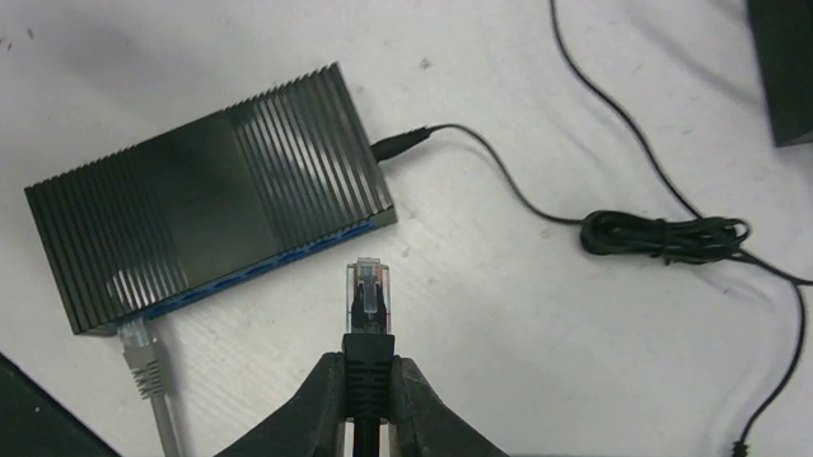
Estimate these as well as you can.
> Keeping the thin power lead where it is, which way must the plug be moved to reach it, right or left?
Right.
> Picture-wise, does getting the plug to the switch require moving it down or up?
Up.
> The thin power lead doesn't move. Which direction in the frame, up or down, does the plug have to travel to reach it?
Up.
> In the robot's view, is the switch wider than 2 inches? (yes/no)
Yes.
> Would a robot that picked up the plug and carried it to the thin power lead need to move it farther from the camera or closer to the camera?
Farther.
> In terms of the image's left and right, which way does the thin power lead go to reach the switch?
Left.
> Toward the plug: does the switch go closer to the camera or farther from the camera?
Closer.
